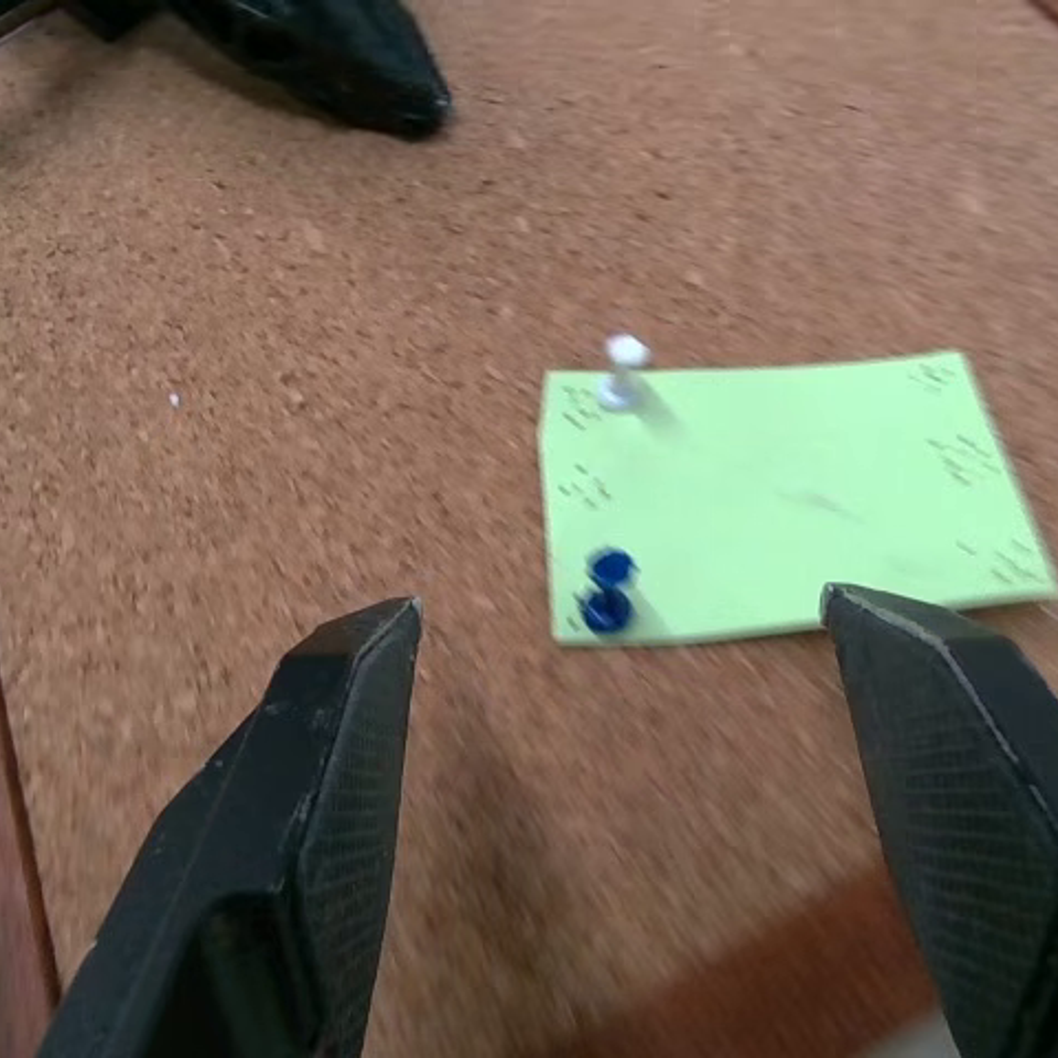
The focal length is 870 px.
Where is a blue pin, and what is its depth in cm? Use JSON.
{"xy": [605, 607], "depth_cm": 12.8}
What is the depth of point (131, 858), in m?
0.11
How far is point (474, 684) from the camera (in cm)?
12.6
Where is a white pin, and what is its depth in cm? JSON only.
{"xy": [620, 391], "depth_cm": 14.8}
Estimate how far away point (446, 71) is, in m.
0.20
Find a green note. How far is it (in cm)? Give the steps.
Position in the image: (752, 486)
Edge pixels: (545, 511), (1016, 487)
Apparent size = √((1016 − 545)² + (511 − 487)²) = 472 px
Physical size ≈ 7.8 cm
Depth = focal length × physical size / apparent size = 870 × 7.8 / 472 = 14.4 cm
